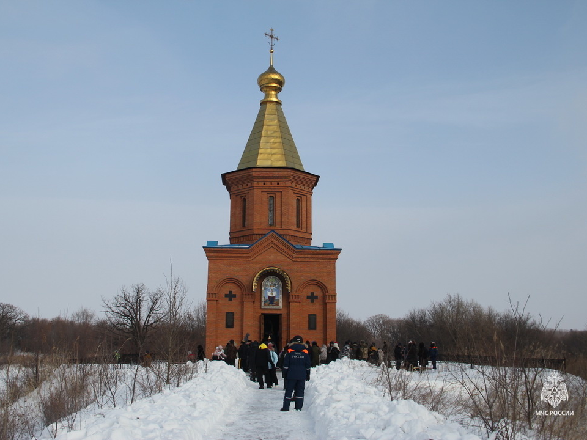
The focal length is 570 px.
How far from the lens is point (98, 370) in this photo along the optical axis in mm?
12366

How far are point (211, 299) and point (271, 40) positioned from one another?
1375 cm

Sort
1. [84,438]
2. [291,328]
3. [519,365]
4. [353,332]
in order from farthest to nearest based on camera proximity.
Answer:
[353,332] > [291,328] > [519,365] > [84,438]

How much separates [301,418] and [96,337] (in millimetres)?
24869

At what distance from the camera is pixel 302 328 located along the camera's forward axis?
22.3 metres

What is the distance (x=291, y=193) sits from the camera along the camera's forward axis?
24974 millimetres

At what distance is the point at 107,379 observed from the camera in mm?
10922

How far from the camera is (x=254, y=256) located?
2281cm

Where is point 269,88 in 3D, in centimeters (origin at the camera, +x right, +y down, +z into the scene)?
(-115, -640, 2761)

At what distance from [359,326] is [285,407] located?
68.2 m

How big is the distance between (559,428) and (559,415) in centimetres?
61

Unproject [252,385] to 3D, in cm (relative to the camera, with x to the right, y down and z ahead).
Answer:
(-102, 409, 1406)

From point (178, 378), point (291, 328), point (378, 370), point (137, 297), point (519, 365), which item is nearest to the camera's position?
point (519, 365)

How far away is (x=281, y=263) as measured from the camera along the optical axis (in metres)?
22.8

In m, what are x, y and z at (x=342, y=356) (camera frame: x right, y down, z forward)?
(1.82, 5.06, 21.13)

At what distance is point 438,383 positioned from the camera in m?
14.6

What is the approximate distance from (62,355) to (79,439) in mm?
8504

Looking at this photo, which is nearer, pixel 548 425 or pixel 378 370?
pixel 548 425

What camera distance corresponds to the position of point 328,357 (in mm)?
19864

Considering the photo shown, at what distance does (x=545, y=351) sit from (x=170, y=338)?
737 centimetres

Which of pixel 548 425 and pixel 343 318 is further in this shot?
pixel 343 318

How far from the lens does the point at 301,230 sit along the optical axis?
2527 centimetres

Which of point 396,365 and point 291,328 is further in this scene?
point 291,328
